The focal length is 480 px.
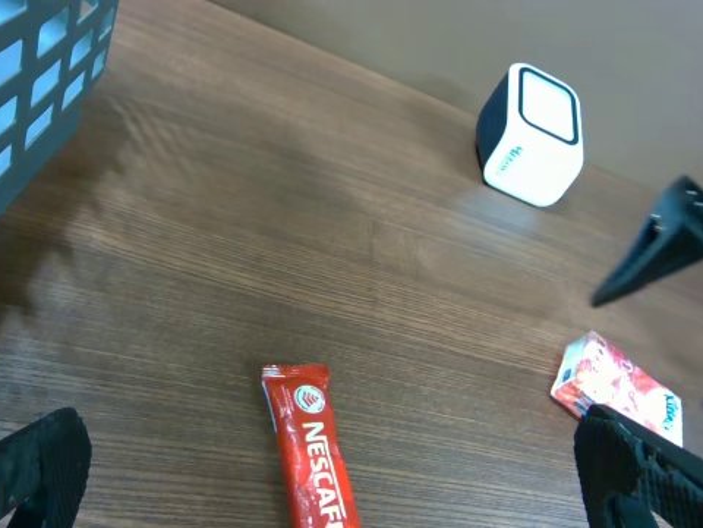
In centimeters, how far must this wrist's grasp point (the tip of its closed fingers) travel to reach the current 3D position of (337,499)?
11.3

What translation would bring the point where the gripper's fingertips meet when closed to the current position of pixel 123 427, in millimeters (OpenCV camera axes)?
(-88, 32, 92)

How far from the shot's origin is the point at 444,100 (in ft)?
1.948

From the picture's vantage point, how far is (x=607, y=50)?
1.821ft

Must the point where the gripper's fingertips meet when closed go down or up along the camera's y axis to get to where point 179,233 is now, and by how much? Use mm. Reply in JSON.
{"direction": "up", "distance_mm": 51}

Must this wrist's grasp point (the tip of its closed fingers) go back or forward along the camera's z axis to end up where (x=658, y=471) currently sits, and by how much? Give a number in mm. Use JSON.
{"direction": "back", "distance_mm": 23}

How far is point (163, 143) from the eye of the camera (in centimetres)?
31.5

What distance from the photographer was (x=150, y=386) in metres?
0.203

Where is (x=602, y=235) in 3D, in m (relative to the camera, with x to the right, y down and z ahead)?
(0.268, -0.030, 0.514)

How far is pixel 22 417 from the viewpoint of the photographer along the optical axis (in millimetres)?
174

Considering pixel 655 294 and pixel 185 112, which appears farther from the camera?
pixel 655 294

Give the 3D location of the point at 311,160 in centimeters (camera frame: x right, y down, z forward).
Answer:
(-3.2, -8.2, 37.6)

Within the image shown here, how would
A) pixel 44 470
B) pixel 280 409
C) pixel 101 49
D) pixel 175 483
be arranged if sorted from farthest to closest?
pixel 101 49
pixel 280 409
pixel 175 483
pixel 44 470

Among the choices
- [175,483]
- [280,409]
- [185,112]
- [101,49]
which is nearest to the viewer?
[175,483]

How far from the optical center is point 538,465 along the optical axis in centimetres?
26.6

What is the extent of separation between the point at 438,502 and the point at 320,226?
0.596 feet

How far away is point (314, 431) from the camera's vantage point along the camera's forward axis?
20.7cm

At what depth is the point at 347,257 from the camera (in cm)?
31.6

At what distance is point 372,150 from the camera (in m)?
0.428

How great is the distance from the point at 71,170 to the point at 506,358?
11.42 inches

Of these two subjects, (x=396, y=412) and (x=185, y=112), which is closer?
(x=396, y=412)

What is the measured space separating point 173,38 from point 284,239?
9.73 inches

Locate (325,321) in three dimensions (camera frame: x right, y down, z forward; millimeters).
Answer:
(-15, 33, 270)

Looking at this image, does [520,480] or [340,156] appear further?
[340,156]

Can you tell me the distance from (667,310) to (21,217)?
0.526m

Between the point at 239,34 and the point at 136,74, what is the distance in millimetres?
157

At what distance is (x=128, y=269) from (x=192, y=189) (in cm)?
7.8
